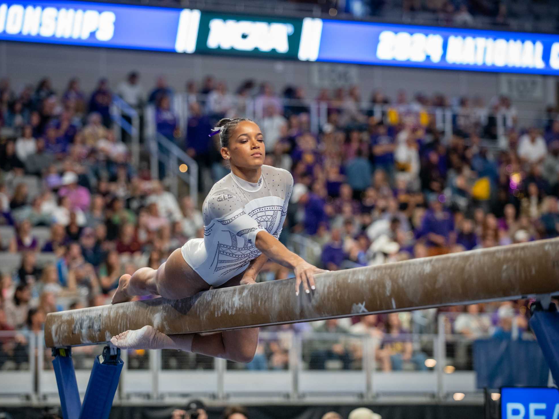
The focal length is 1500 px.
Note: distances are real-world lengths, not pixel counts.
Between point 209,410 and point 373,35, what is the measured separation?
478 cm

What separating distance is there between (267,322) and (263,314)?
0.03m

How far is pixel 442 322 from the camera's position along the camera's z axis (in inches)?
595

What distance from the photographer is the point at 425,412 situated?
49.0ft

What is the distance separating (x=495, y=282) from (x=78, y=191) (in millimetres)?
14678

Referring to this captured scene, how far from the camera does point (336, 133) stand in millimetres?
24118

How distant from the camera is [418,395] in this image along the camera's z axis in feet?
49.4

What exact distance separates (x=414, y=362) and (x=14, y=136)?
26.1 ft

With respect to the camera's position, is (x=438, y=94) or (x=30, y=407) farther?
(x=438, y=94)

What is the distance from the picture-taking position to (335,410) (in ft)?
48.4

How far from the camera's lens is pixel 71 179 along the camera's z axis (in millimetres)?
19087

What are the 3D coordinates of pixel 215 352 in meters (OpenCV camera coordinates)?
(-0.32, 0.72, 7.51)

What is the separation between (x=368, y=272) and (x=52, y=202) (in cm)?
1361

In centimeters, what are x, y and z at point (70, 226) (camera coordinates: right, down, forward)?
(-249, 20, 1785)

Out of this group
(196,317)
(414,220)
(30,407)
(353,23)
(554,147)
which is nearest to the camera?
(196,317)

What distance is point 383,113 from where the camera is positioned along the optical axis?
2642 centimetres

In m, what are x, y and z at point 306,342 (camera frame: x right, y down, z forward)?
(0.27, 1.33, 14.99)

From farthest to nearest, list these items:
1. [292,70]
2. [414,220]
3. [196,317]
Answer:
[292,70] → [414,220] → [196,317]

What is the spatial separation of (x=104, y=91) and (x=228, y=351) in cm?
1605

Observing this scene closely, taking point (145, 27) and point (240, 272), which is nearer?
point (240, 272)

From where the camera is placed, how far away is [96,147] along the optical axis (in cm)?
2082

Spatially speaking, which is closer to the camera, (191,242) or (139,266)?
(191,242)

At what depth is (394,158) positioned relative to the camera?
77.4 ft
